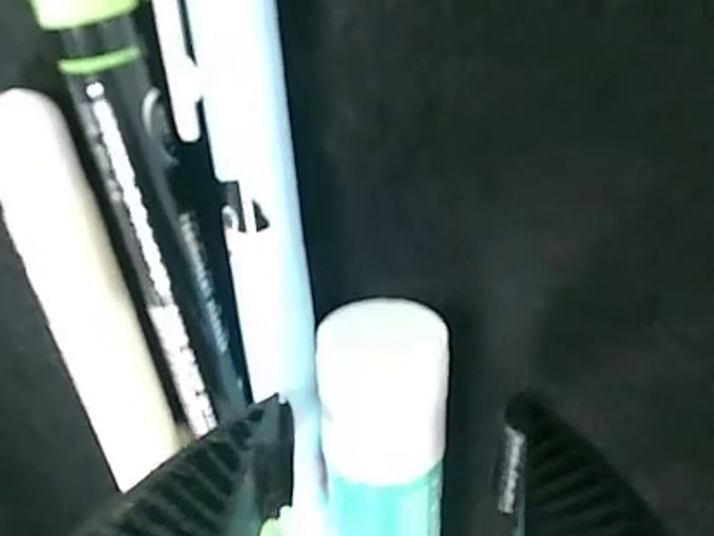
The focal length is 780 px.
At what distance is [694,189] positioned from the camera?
0.117 metres

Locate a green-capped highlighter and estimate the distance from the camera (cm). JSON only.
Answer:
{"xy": [115, 150], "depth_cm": 10.9}

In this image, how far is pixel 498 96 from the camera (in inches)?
4.36

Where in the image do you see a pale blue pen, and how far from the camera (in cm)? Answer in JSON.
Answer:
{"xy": [229, 169], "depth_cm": 10.9}

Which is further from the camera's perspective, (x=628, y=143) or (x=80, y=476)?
(x=80, y=476)

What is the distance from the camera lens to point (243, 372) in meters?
0.131

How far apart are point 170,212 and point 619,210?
66mm

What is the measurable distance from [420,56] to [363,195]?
22 mm

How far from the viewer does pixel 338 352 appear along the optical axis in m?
0.118

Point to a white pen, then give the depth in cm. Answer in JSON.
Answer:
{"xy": [64, 252], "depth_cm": 11.7}

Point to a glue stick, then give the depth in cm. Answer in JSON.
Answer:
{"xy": [385, 498], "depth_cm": 12.7}

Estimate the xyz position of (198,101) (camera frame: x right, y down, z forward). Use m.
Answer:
(-0.022, -0.023, 0.109)

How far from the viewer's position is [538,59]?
0.356ft

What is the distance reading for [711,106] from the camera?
0.363 ft

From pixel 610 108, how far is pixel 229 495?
75 mm

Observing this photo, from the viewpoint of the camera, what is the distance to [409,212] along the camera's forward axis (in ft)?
0.394

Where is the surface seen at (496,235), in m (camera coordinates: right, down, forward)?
(0.021, -0.005, 0.121)

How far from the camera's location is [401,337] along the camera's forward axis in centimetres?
11.9

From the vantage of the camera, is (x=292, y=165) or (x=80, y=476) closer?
(x=292, y=165)
